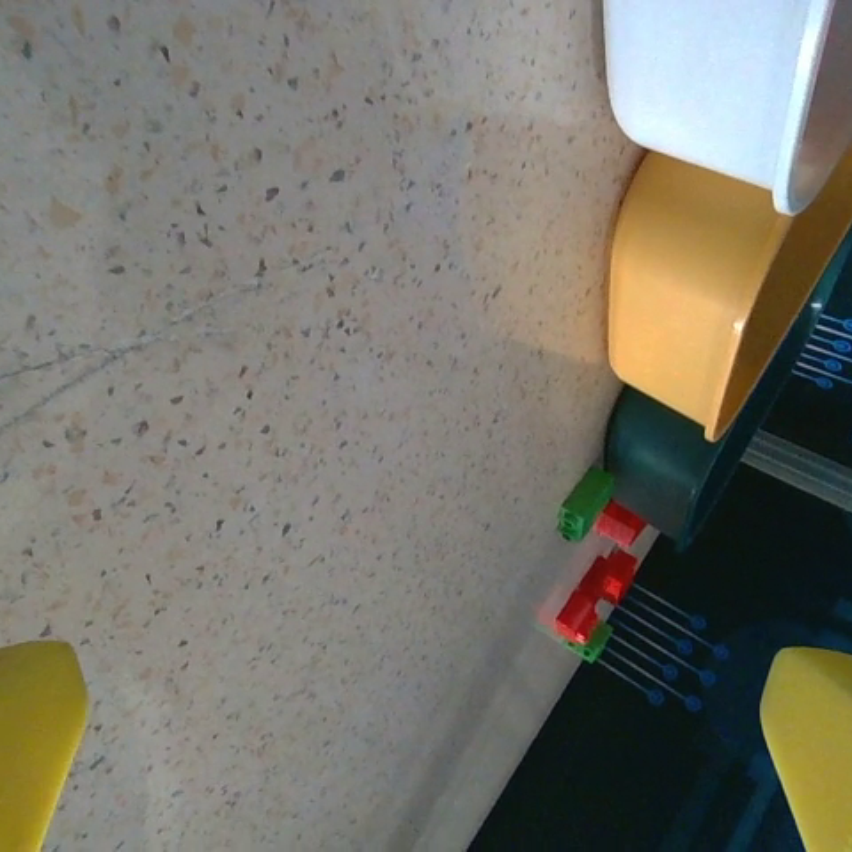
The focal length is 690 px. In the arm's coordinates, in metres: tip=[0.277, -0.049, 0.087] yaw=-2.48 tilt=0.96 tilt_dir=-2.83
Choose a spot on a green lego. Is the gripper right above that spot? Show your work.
Green lego: pixel (579, 510)
Spot straight below the gripper: (88, 438)
Gap right in the image ≈ 0.241 m
Gap up in the image ≈ -0.240 m
Image right, in the arm's axes = (cos(yaw), sin(yaw)) = (cos(-2.48), sin(-2.48)) = (-0.789, -0.614)
Image up, in the arm's axes = (-sin(yaw), cos(yaw)) = (0.614, -0.789)
Move = gap right · image right + gap up · image up = 0.241 · (-0.789, -0.614) + (-0.240) · (0.614, -0.789) = (-0.338, 0.041) m
Target = tip + move = (0.277, -0.049) + (-0.338, 0.041) = (-0.061, -0.008) m
Length of the move = √((-0.338)² + 0.041²) = 0.340 m
Lined up (within 0.02 m)? 0.340 ≥ 0.02, so no
